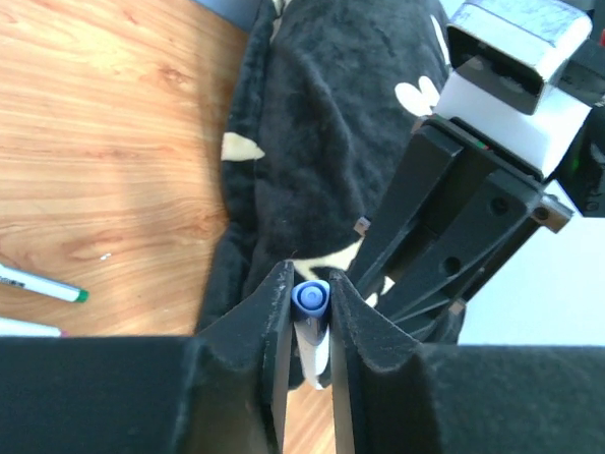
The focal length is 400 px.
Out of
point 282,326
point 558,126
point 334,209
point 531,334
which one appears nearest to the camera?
point 282,326

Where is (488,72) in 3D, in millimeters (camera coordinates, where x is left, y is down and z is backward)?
(-76, -63, -158)

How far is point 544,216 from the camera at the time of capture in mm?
166

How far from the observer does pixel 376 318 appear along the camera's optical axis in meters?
0.095

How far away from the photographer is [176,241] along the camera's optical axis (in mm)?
375

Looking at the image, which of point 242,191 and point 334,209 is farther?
point 242,191

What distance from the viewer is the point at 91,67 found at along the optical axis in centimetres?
36.7

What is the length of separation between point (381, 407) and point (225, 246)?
373 mm

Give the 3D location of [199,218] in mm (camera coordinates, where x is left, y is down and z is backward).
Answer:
(106, -9, -415)

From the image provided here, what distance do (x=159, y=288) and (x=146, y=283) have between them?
0.012 meters

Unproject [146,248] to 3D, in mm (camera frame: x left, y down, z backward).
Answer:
(133, 19, -343)

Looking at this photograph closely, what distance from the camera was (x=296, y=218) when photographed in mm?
394

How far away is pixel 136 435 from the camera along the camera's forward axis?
0.031 metres

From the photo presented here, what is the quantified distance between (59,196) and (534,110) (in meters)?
0.306

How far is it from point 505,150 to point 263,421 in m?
0.150

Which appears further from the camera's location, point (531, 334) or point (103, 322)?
point (531, 334)

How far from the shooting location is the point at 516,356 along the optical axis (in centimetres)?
3.3

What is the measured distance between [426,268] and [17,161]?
280 millimetres

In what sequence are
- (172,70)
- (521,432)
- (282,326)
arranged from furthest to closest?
(172,70)
(282,326)
(521,432)

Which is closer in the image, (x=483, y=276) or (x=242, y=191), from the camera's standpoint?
(x=483, y=276)

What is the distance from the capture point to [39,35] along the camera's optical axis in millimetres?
332

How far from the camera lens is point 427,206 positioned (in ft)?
0.618

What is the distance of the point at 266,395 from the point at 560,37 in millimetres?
138
